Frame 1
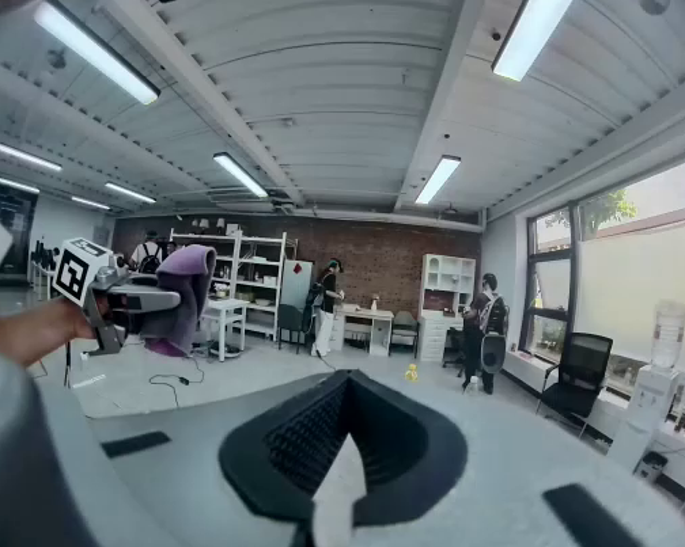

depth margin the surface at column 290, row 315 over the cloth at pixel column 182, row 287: 2.86 m
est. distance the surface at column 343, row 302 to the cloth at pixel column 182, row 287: 3.93 m
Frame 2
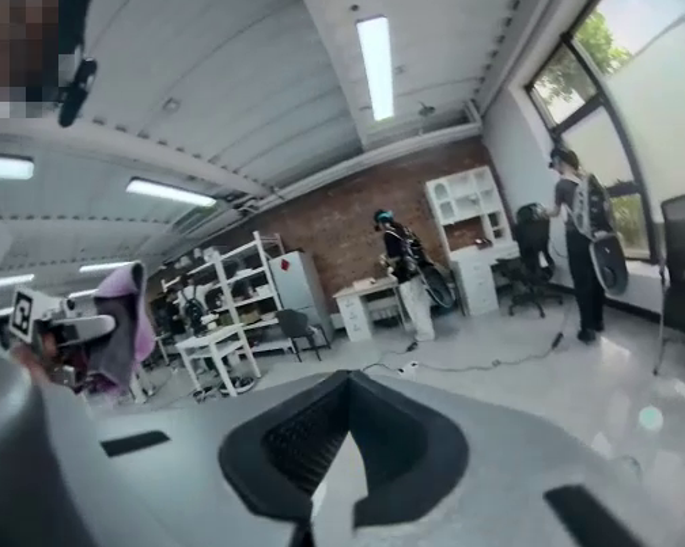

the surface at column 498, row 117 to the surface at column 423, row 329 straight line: 3.10 m
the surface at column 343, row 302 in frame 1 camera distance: 4.13 m
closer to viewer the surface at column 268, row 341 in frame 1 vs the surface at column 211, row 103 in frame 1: the surface at column 211, row 103 in frame 1
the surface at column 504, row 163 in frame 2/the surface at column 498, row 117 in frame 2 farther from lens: the surface at column 504, row 163 in frame 2
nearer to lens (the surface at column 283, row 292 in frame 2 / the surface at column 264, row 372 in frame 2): the surface at column 264, row 372 in frame 2
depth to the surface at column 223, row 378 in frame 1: 2.08 m
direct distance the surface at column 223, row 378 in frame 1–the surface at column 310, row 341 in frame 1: 1.95 m
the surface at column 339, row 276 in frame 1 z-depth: 4.17 m
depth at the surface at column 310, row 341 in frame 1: 3.86 m
